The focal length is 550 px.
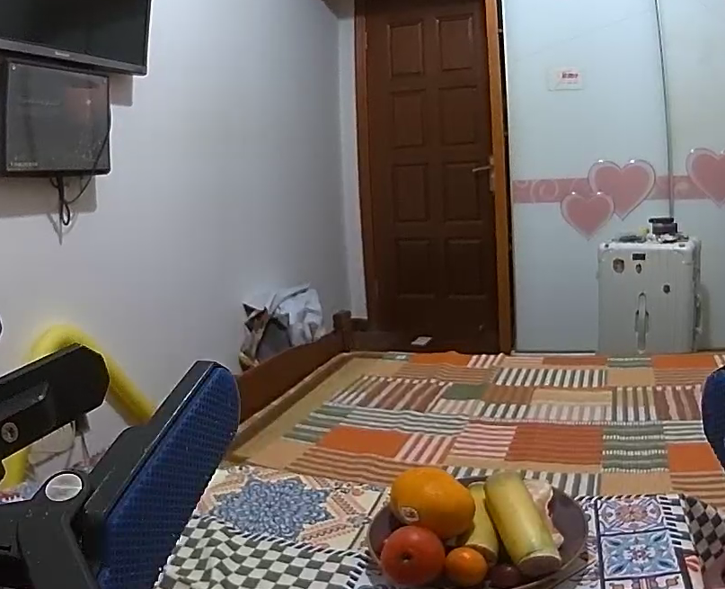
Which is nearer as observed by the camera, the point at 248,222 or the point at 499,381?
the point at 499,381

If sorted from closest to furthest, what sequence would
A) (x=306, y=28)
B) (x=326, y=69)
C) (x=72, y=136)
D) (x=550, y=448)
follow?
(x=550, y=448), (x=72, y=136), (x=306, y=28), (x=326, y=69)

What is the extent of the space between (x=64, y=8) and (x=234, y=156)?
105.6cm

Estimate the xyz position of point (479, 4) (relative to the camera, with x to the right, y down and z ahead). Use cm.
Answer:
(60.1, -158.5, 270.8)

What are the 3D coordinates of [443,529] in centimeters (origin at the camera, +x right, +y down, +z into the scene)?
(5.7, 18.8, 41.4)

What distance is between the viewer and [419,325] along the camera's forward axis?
10.484 ft

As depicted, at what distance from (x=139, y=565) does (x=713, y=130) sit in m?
2.41

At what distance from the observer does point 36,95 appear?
3.983 feet

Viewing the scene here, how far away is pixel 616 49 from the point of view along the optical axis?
197.1 cm

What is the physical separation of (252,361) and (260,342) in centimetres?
8.9

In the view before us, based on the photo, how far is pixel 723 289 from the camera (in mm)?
1965

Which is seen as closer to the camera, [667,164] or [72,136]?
[72,136]

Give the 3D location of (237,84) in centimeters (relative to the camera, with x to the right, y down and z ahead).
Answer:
(-55.2, -85.5, 219.4)

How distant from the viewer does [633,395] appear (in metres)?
1.18

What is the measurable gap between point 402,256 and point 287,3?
152.2cm

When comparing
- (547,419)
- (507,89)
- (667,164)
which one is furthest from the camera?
(507,89)

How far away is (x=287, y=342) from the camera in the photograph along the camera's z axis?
2250 mm

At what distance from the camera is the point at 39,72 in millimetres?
1204

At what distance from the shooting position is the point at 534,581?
38.1cm

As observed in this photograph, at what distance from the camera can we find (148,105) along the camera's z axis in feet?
5.63

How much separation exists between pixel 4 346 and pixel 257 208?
135.6cm

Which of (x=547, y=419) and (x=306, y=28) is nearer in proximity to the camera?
(x=547, y=419)

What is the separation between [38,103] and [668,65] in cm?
227.3
